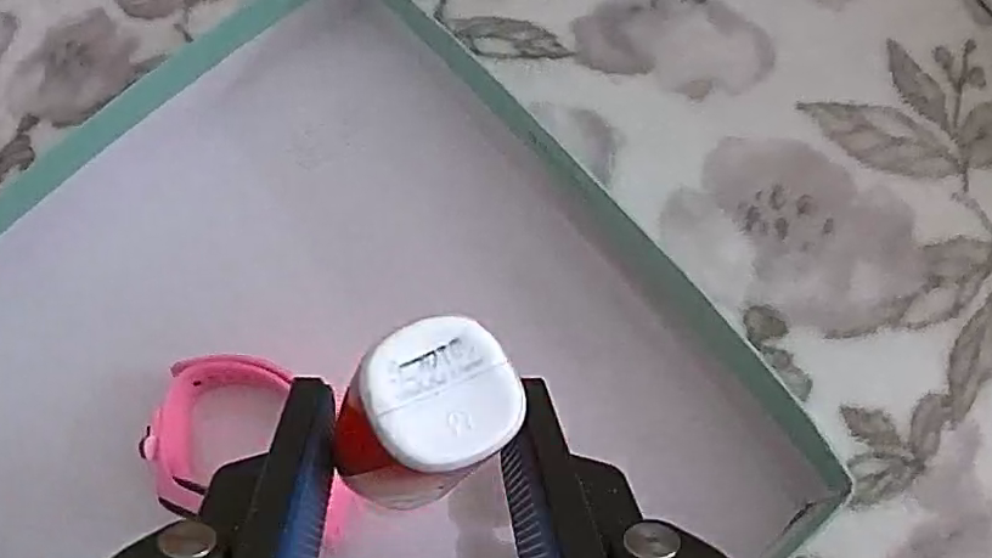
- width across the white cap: 0.019 m.
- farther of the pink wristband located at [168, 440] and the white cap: The pink wristband.
